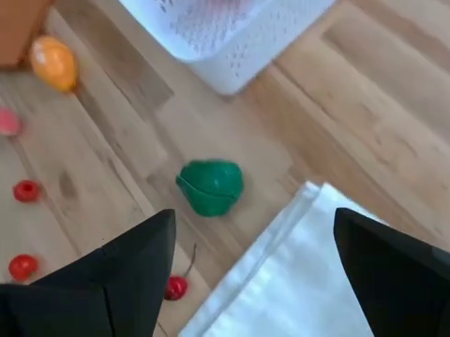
> Check which is nearer my gripper tips — the red cherry seen at column 22, row 268 or the pink ball.
[1] the pink ball
[2] the red cherry
[2]
